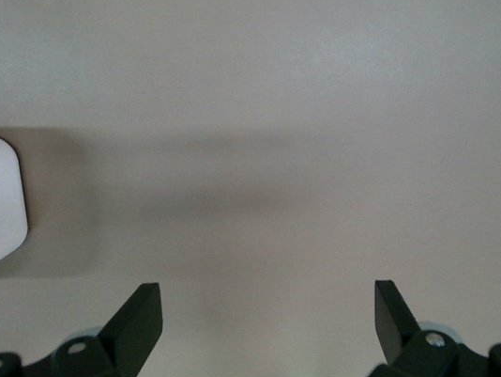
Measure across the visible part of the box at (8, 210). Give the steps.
Real size ≈ 16.7 cm
Edge pixels: (8, 144), (8, 254)
Size in the image = 254 - 144 = 110 px
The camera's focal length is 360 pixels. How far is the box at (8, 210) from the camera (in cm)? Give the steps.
Distance = focal length * real size / size in the image = 360 * 16.7 / 110 = 54.7 cm
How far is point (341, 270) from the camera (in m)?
0.609
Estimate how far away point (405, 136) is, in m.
0.565
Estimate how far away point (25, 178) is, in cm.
58.8
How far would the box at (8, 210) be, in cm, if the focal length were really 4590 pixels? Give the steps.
Distance = focal length * real size / size in the image = 4590 * 16.7 / 110 = 696.8 cm
